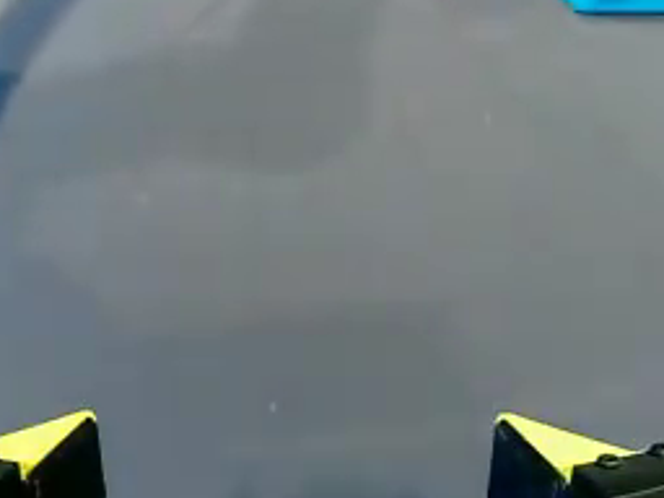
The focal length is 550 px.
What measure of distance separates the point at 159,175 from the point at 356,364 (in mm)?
205

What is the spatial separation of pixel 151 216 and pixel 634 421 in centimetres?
36.1

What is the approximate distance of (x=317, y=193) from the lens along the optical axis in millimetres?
385

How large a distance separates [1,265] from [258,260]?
8.04 inches

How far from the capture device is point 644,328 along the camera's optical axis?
0.329 m

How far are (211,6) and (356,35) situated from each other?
15.1cm

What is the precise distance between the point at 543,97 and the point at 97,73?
39.8cm

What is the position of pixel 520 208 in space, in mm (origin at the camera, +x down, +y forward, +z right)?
(-28, 374, 135)

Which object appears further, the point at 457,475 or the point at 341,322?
the point at 341,322

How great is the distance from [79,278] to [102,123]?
14.5cm

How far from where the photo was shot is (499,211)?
0.374 metres

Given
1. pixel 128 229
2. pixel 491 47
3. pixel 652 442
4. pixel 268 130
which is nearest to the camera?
pixel 652 442

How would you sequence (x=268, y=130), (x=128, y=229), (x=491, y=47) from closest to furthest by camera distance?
(x=128, y=229) < (x=268, y=130) < (x=491, y=47)

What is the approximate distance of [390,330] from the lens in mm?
337

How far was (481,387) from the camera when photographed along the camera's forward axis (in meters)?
0.318

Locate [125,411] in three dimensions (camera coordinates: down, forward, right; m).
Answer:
(0.103, 0.316, -0.128)

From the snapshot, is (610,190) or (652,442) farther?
(610,190)

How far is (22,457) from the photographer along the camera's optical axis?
0.082 m

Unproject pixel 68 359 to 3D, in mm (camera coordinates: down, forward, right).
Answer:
(76, 332, -175)

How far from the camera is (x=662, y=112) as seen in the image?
41.4 cm

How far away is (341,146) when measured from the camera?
0.404 meters

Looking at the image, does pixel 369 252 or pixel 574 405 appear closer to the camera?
pixel 574 405

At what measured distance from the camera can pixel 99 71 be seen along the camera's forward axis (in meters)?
0.456
